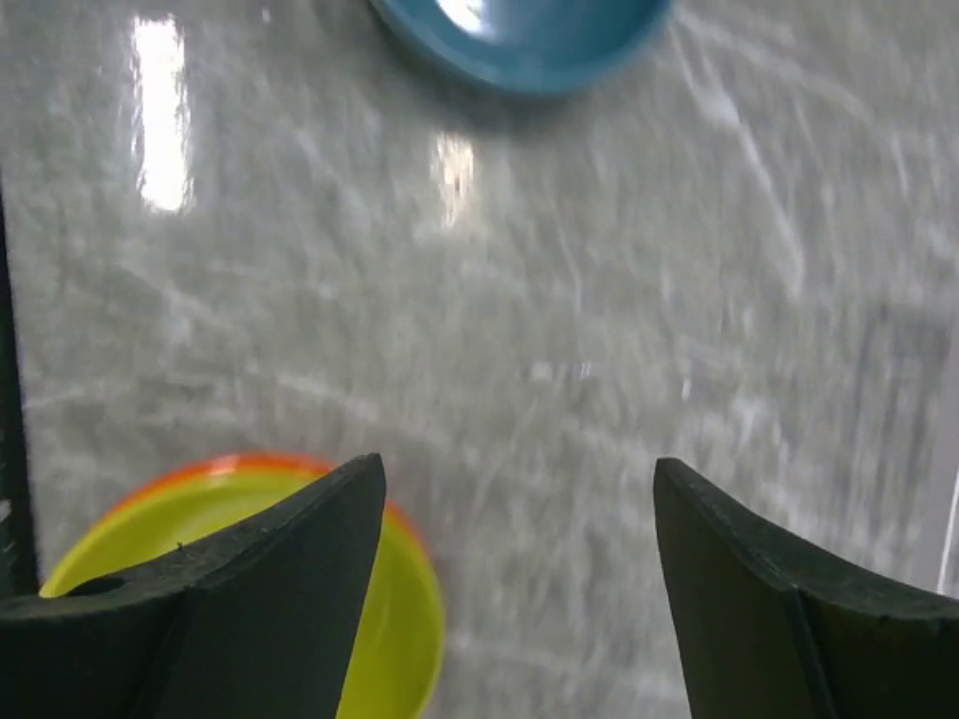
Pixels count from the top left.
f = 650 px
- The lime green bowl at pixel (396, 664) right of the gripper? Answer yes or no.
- no
